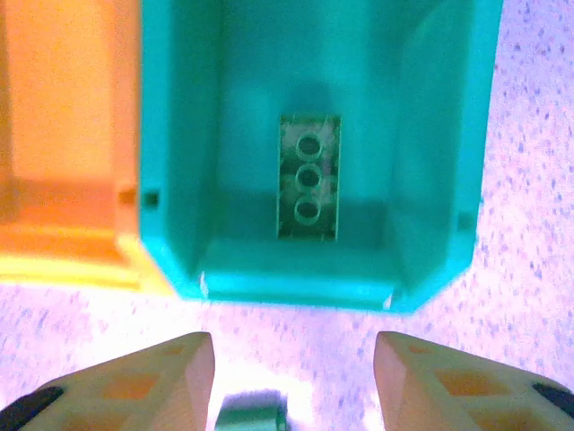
The left-right offset of the yellow container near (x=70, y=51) with respect to the end effector is 0.123 meters left.
The fingertips would draw even with the yellow container after a forward move of 0.146 meters.
